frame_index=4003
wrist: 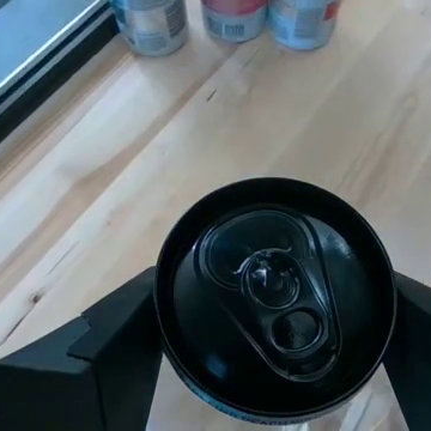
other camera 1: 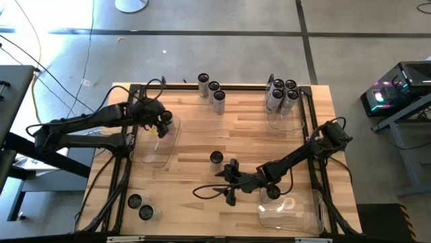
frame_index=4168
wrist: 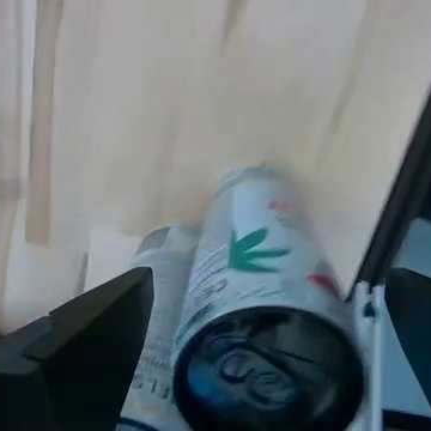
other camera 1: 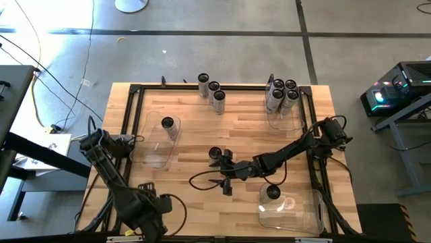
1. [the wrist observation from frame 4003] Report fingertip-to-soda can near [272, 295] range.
20 mm.
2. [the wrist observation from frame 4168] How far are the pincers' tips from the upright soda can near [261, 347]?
17 mm.
